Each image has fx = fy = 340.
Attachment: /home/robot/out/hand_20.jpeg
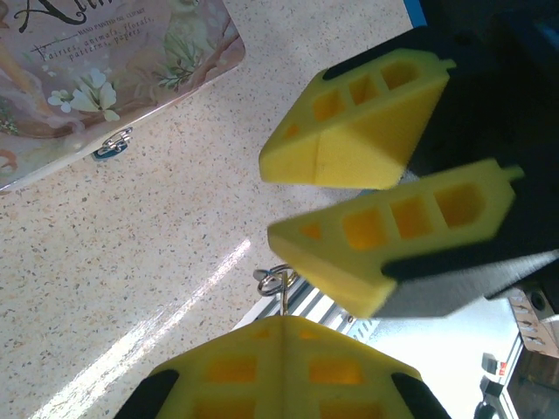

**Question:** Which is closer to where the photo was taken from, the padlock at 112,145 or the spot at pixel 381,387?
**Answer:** the spot at pixel 381,387

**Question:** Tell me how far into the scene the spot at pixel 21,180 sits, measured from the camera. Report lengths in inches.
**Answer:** 7.3 in

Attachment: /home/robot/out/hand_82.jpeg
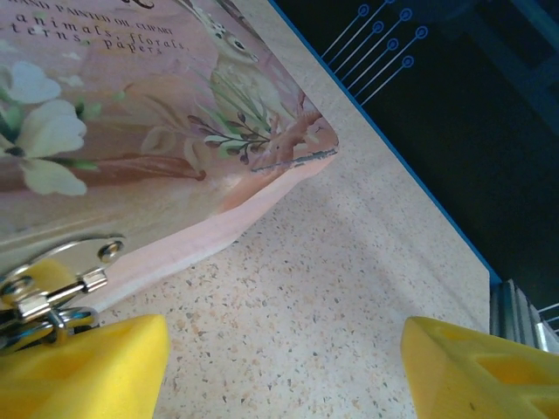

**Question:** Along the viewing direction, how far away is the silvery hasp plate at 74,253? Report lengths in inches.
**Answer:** 2.3 in

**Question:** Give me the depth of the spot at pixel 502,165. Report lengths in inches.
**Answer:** 19.6 in

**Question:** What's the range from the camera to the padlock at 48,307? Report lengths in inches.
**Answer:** 2.4 in

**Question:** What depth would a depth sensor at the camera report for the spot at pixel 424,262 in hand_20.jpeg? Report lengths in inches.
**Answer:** 3.0 in

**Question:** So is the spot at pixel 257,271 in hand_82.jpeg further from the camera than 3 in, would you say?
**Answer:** yep

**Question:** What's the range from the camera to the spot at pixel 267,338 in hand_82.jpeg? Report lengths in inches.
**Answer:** 6.8 in

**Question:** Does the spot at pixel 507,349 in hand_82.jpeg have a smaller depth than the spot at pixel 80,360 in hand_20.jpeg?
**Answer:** yep

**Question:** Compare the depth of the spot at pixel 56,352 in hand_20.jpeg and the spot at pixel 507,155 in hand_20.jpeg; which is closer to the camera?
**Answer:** the spot at pixel 507,155 in hand_20.jpeg

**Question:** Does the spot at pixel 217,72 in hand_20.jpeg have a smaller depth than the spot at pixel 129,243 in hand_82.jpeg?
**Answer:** nope

